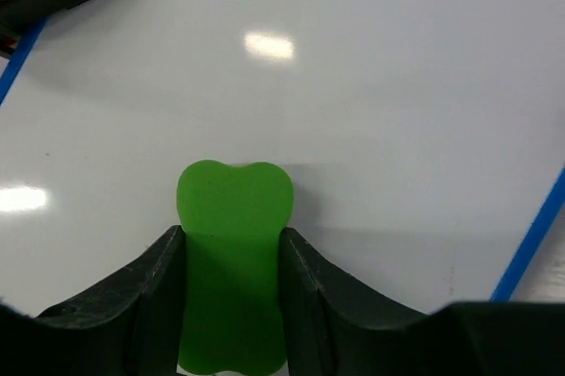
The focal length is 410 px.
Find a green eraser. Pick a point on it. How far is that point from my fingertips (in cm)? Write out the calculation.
Where the fingertips would meet: pixel (226, 231), depth ≈ 14.9 cm
Green eraser: pixel (232, 208), depth ≈ 13.6 cm
Forward = object depth - fingertip depth = 13.6 - 14.9 = -1.3 cm
Right of the fingertips ≈ 0.2 cm
Down from the fingertips ≈ -0.9 cm
Distance = √(forward² + right² + down²) = √((-1.3)² + 0.2² + (-0.9)²) = 1.6 cm
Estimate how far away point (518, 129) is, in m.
0.15
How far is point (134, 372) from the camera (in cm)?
7.2
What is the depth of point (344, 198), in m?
0.15
